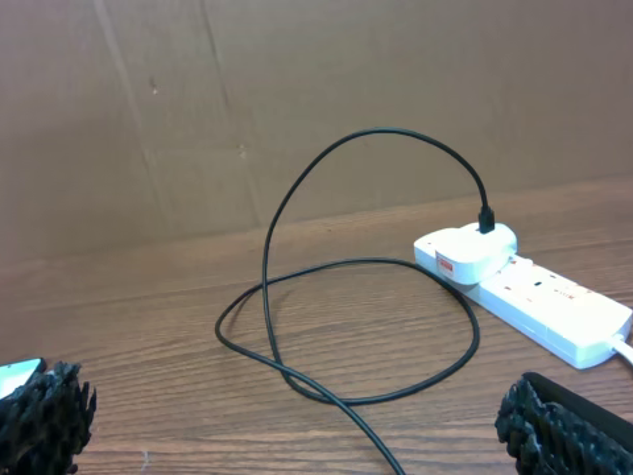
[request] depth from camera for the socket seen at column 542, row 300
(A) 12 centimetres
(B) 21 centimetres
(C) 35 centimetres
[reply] C
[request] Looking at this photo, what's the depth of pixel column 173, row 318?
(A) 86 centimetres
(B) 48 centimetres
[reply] B
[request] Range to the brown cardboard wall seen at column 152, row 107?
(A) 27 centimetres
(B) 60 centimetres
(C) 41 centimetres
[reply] B
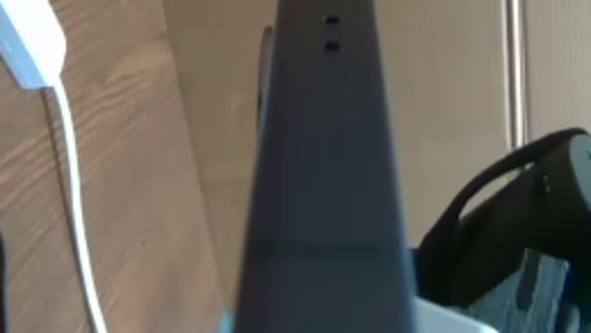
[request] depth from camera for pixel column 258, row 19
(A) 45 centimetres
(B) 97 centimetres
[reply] B
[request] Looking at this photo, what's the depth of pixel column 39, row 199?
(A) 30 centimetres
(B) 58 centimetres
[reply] B
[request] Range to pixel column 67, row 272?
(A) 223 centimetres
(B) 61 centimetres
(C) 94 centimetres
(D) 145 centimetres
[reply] B
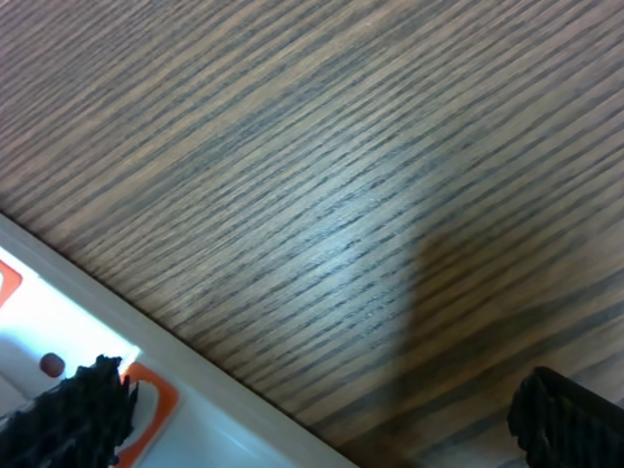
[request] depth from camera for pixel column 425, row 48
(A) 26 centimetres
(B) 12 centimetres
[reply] B
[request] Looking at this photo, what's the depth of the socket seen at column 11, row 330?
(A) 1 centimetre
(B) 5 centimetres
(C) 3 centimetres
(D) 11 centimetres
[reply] D
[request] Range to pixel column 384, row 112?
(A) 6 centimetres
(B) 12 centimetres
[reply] B
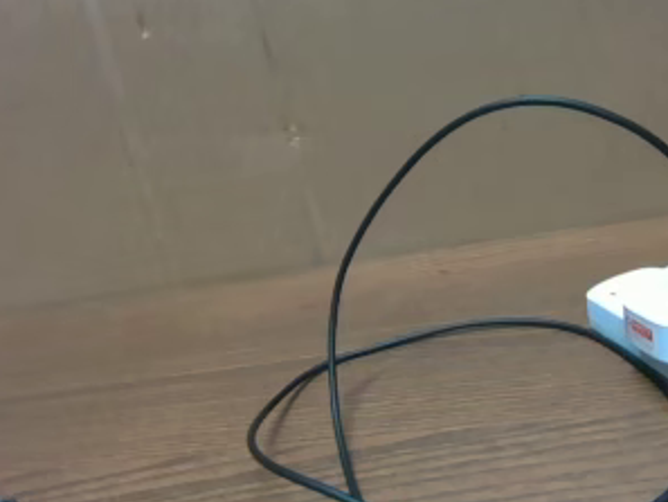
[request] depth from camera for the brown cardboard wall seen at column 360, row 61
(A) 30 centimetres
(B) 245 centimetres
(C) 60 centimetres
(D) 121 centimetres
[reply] C
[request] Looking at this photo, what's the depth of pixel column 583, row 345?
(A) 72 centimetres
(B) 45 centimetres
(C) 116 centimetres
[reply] B
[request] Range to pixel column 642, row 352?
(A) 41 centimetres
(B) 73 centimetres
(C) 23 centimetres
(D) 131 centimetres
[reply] A
